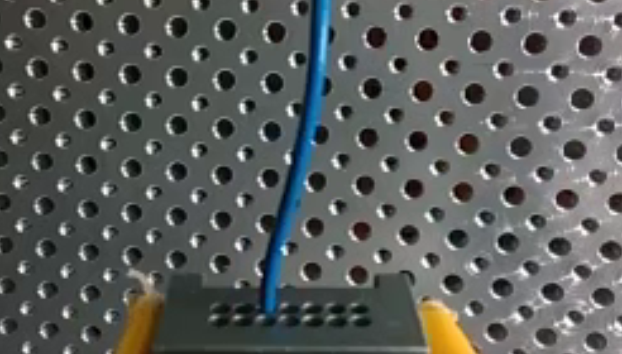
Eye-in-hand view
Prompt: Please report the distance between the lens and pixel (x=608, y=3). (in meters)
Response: 0.294

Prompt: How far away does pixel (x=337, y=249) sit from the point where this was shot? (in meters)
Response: 0.329

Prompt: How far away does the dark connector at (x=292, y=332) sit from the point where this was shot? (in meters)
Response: 0.111

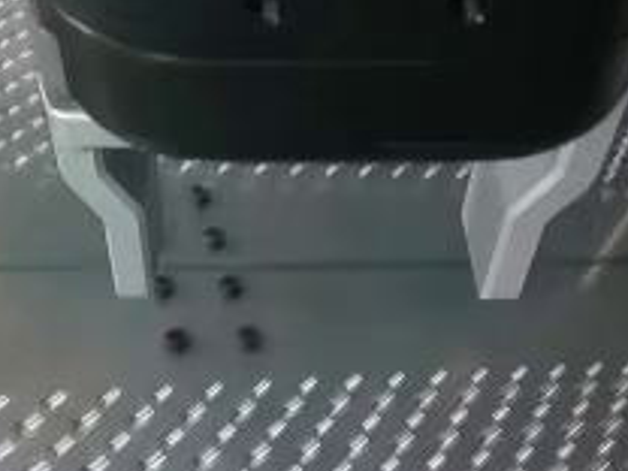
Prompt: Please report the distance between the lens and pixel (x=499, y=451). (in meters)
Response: 0.372

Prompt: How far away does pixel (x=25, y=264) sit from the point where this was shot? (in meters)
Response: 0.373

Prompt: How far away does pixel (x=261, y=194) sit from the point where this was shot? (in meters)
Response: 0.452

